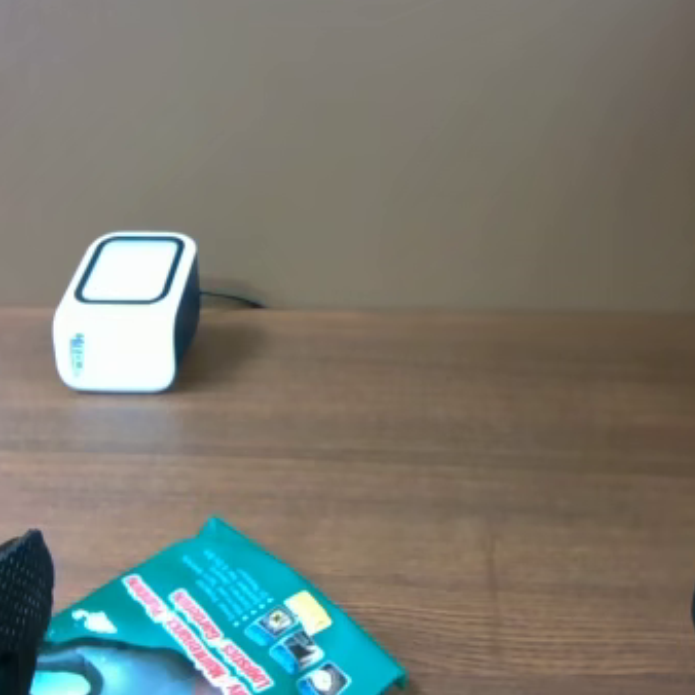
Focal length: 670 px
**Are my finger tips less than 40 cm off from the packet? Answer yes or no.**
yes

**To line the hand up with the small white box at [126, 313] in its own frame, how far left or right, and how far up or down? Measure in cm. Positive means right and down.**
[-18.2, 12.1]

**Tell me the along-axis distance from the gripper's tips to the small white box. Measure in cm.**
37.0

